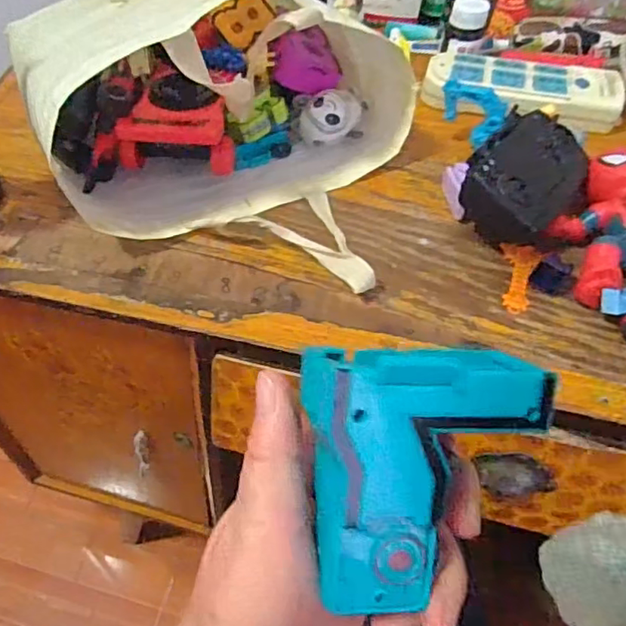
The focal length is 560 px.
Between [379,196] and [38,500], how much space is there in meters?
1.011

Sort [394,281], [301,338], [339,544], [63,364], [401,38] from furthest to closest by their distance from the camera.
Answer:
[401,38] → [63,364] → [394,281] → [301,338] → [339,544]

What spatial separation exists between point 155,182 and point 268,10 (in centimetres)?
22.2

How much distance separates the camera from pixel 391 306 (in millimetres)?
502

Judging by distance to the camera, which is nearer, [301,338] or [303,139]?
[301,338]

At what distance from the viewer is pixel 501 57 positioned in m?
0.732

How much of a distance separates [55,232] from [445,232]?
0.382 metres

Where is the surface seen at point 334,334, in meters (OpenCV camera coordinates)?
(0.013, 0.019, 0.476)

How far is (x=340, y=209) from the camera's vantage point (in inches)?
22.41

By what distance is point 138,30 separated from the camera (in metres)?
0.438

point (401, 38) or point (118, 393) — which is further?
point (401, 38)

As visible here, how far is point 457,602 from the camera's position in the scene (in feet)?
0.637

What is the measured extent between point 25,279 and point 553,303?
1.526 feet

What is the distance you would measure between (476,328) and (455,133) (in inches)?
11.17

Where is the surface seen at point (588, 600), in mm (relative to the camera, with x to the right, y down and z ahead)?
(79, 86, 179)

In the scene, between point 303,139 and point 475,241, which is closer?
point 475,241

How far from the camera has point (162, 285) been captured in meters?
0.493

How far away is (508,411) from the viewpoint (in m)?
0.182

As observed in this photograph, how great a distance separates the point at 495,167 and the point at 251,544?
0.415 m

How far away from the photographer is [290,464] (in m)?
0.188

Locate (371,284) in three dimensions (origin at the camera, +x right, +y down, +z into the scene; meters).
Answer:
(0.043, -0.023, 0.485)

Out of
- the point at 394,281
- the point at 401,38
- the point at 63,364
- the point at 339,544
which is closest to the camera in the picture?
the point at 339,544

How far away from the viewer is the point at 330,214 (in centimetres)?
55.8
